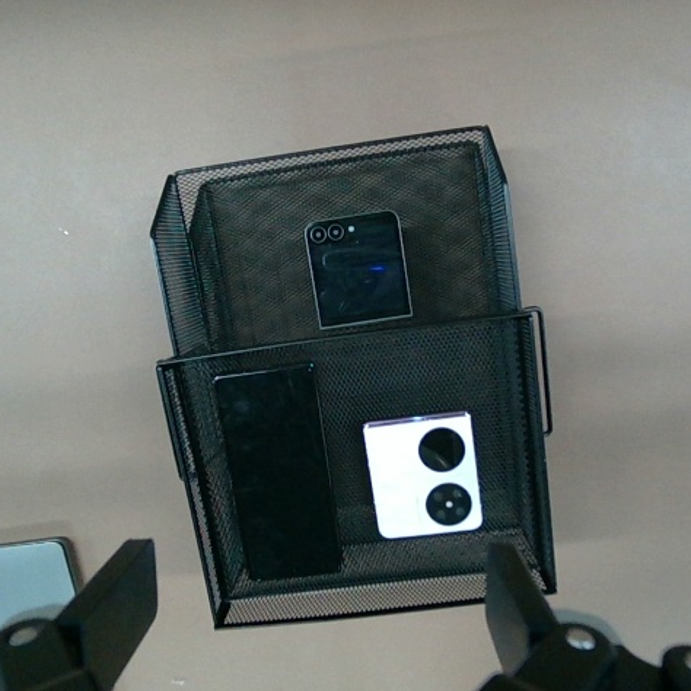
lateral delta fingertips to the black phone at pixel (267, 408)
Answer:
0.055 metres left
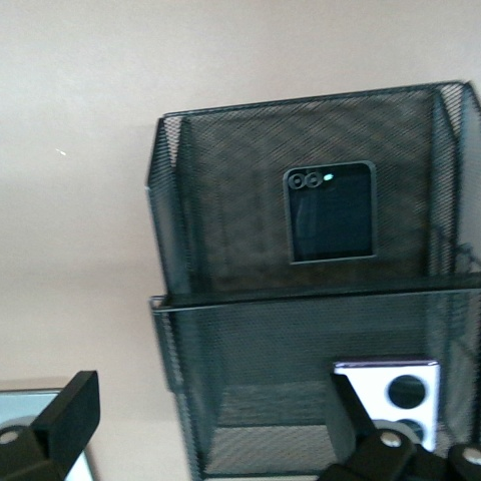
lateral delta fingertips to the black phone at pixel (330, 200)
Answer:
0.084 metres right
